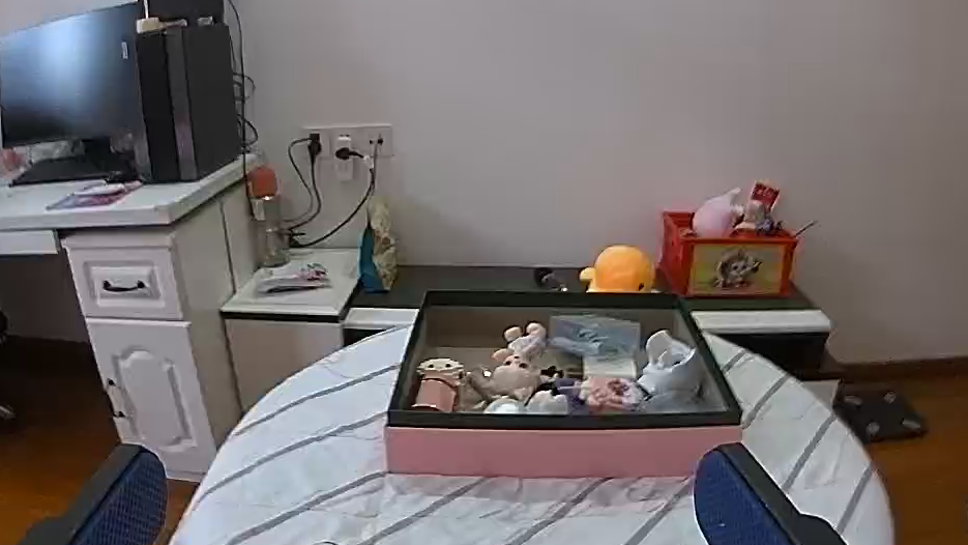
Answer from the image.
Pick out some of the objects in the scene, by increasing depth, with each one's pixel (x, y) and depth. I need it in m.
small plush toy: [599, 395], 0.527 m
small plush toy: [671, 377], 0.537 m
small plush toy: [441, 380], 0.538 m
small plush toy: [529, 343], 0.581 m
pink and black box: [466, 325], 0.691 m
black computer tower: [192, 125], 1.398 m
small plush toy: [618, 268], 1.433 m

